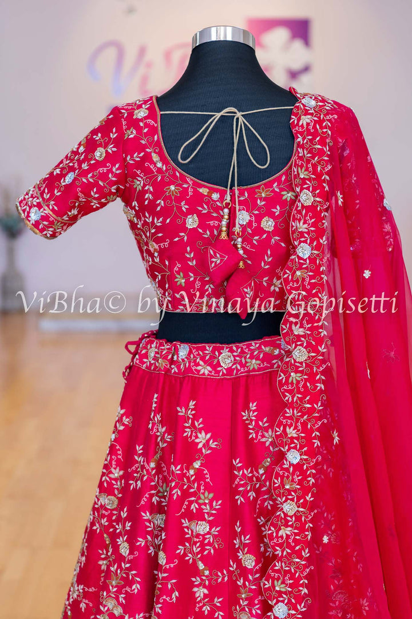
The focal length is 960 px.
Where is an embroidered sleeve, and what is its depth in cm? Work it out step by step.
Pixel: (77, 181)
Endpoints: (31, 229), (123, 133)
Span in pixels = sqrt((123 - 31)^2 + (229 - 133)^2) = 133 px
Physical span ≈ 23.0 cm
Depth = focal length * physical span / span in pixels = 960 * 23.0 / 133 = 166.0 cm
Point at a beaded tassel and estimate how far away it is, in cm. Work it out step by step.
Pixel: (225, 221)
Endpoints: (223, 238), (226, 200)
Span in pixels = sqrt((226 - 223)^2 + (238 - 200)^2) = 38 px
Physical span ≈ 6.3 cm
Depth = focal length * physical span / span in pixels = 960 * 6.3 / 38 = 159.2 cm
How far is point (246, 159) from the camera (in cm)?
163.6
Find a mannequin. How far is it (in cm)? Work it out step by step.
Pixel: (214, 92)
Endpoints: (222, 342), (229, 28)
Span in pixels = sqrt((229 - 222)^2 + (342 - 28)^2) = 314 px
Physical span ≈ 55.2 cm
Depth = focal length * physical span / span in pixels = 960 * 55.2 / 314 = 168.8 cm
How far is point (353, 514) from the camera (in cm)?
162.3
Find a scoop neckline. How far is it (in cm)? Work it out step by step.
Pixel: (220, 186)
Endpoints: (163, 151), (297, 148)
Span in pixels = sqrt((297 - 163)^2 + (151 - 148)^2) = 134 px
Physical span ≈ 23.5 cm
Depth = focal length * physical span / span in pixels = 960 * 23.5 / 134 = 168.4 cm
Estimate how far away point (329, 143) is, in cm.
163.0
